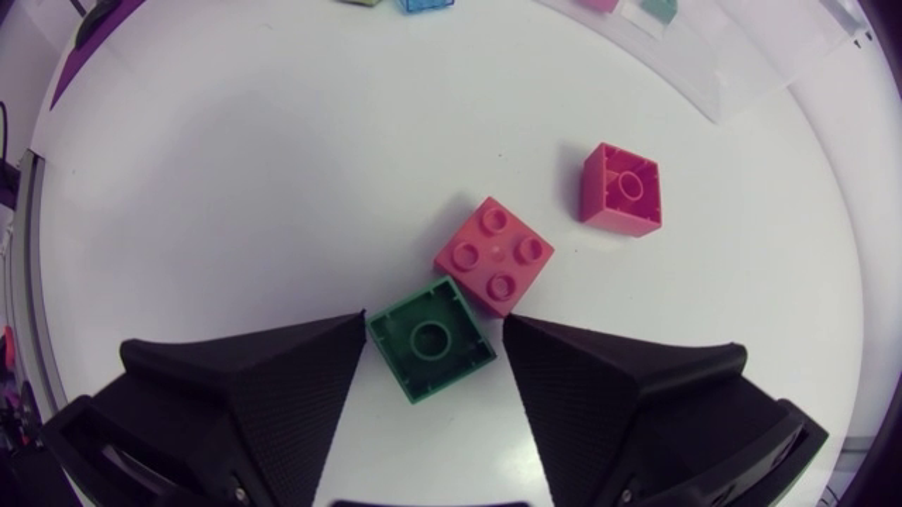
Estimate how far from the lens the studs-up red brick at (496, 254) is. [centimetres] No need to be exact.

11 cm.

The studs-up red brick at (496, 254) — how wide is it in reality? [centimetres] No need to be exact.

3 cm.

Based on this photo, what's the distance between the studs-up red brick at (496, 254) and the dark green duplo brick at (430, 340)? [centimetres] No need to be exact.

4 cm.

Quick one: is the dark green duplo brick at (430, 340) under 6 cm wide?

Yes.

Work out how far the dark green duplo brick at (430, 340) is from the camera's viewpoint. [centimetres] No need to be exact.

10 cm.

